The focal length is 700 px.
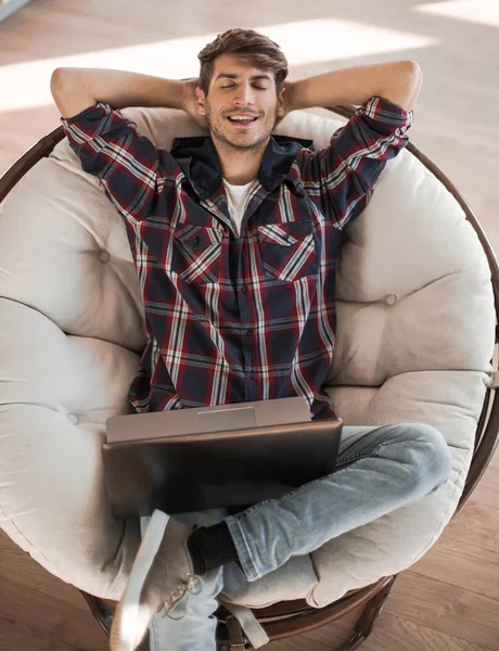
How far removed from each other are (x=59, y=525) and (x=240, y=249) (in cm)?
65

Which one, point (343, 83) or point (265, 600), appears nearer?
point (265, 600)

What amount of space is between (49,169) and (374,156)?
68cm

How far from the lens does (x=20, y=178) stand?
5.00ft

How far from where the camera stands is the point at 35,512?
1168mm

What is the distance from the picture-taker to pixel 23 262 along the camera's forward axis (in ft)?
4.58

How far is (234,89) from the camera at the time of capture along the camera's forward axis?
1.40 metres

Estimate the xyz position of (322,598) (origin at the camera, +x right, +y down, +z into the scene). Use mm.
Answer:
(125, 466, 1188)

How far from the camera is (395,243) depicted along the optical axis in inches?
58.1

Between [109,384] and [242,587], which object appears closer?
[242,587]

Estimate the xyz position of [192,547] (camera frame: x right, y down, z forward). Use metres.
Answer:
(-0.10, 0.37, 1.16)

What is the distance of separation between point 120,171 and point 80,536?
2.34 ft

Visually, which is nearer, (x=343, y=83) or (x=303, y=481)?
(x=303, y=481)

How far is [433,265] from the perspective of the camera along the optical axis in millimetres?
1449

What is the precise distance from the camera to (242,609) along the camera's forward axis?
1207 millimetres

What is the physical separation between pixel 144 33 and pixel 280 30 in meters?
0.52

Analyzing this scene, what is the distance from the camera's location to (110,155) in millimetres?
1412

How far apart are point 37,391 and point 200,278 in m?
0.40

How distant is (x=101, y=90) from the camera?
1.44 metres

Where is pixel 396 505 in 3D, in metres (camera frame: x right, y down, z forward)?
(0.25, 0.30, 1.17)

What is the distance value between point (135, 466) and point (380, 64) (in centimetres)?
96
